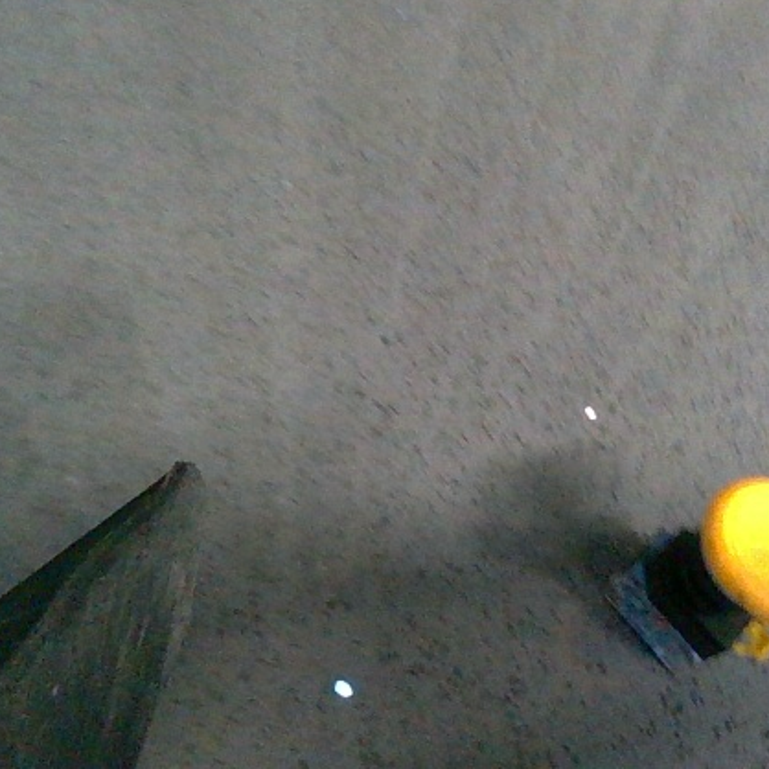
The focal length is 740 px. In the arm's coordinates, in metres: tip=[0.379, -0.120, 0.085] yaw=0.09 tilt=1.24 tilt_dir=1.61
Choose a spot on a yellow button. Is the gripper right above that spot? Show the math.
Yellow button: at (753, 543)
Going straight down, the gripper lands at: (367, 739)
Offset right in the picture ≈ 0.086 m
Offset up in the picture ≈ 0.031 m
Picture right, in the arm's axes = (cos(yaw), sin(yaw)) = (cos(0.09), sin(0.09)) = (0.996, 0.090)
Picture up, in the arm's axes = (-sin(yaw), cos(yaw)) = (-0.090, 0.996)
Move = offset right × picture right + offset up × picture up = 0.086 × (0.996, 0.090) + 0.031 × (-0.090, 0.996) = (0.083, 0.039) m
New position = tip + move = (0.379, -0.120) + (0.083, 0.039) = (0.462, -0.081) m
Distance to move = √(0.083² + 0.039²) = 0.092 m
Lined up (within 0.02 m)? 0.092 ≥ 0.02, so no
